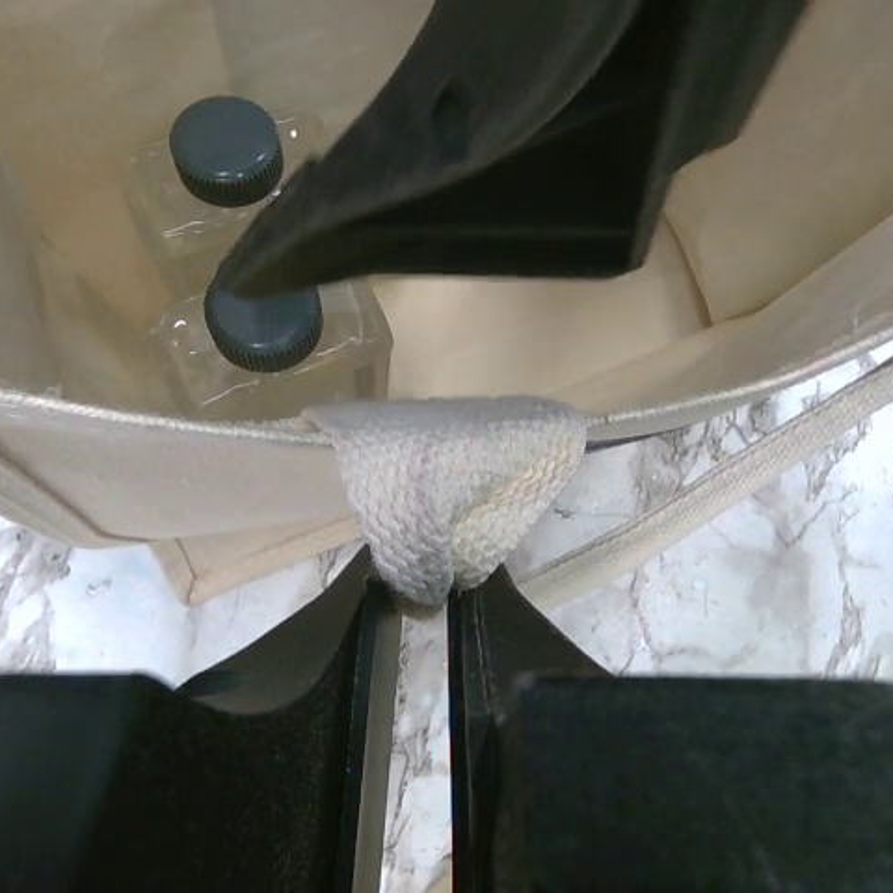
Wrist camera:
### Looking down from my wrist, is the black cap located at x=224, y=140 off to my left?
Yes

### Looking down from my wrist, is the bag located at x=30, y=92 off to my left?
Yes

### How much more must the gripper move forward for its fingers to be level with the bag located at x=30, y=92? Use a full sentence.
Projected onto the approach axis, the distance from the fingertips to the bag located at x=30, y=92 comes to 15.4 centimetres.

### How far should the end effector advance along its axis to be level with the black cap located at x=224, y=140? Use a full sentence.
Depth-wise, along the approach, the black cap located at x=224, y=140 lies in front of the fingers by 15.2 centimetres.

